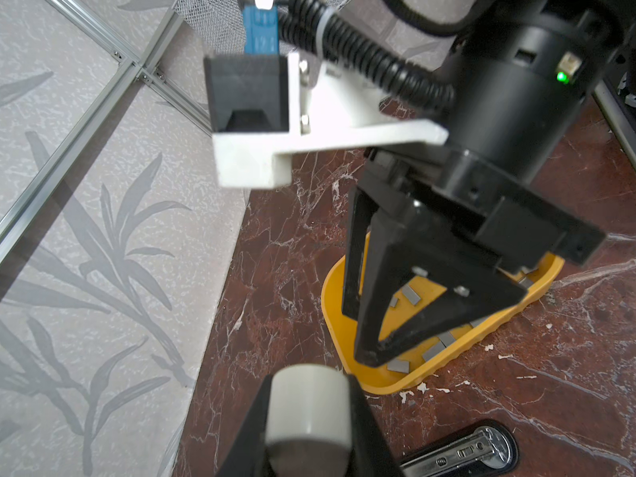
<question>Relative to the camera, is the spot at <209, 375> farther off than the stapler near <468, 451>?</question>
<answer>Yes</answer>
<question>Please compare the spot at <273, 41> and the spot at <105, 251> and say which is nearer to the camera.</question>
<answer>The spot at <273, 41></answer>
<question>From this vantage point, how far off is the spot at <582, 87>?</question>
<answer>98 millimetres</answer>
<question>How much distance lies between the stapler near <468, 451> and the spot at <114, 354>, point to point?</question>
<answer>596 millimetres</answer>
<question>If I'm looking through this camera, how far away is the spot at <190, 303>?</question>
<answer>643 millimetres</answer>
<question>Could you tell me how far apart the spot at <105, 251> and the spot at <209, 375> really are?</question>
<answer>320 millimetres</answer>
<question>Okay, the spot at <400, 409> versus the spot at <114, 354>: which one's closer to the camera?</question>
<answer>The spot at <400, 409></answer>
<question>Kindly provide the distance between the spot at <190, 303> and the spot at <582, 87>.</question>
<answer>708 millimetres</answer>
